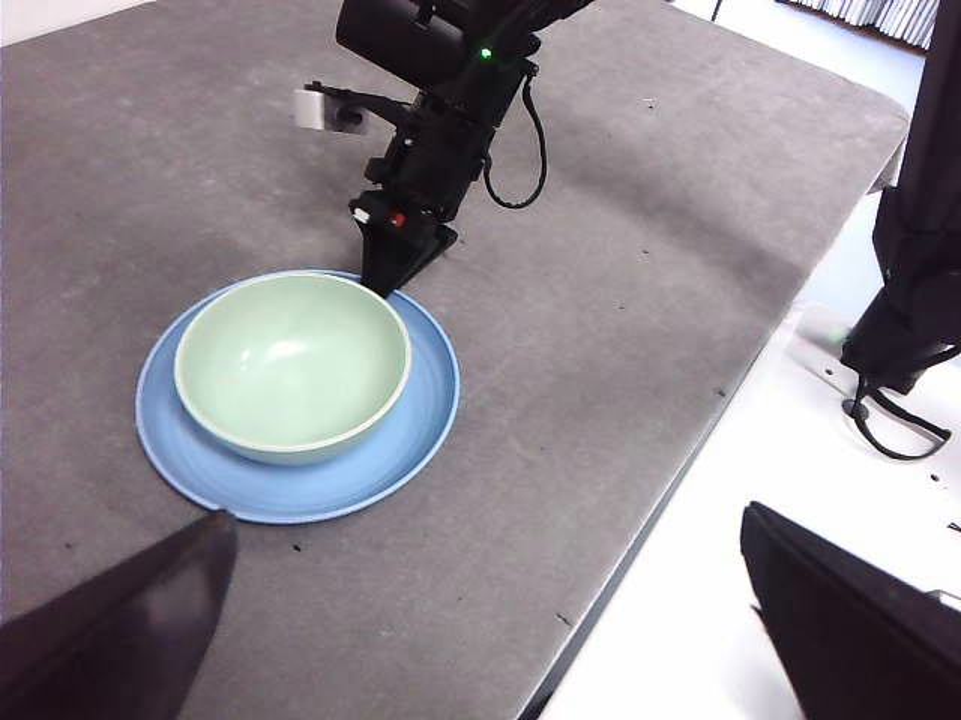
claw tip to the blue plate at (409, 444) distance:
32.6 cm
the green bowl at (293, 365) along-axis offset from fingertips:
34.6 cm
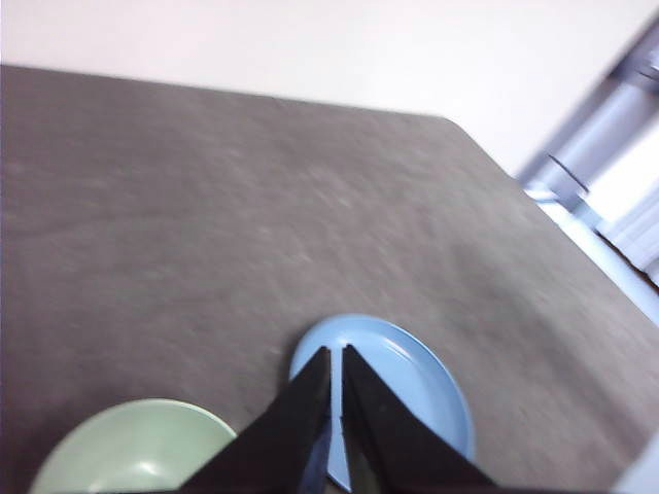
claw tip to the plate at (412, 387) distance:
42.5 cm
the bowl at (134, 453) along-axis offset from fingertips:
16.7 cm
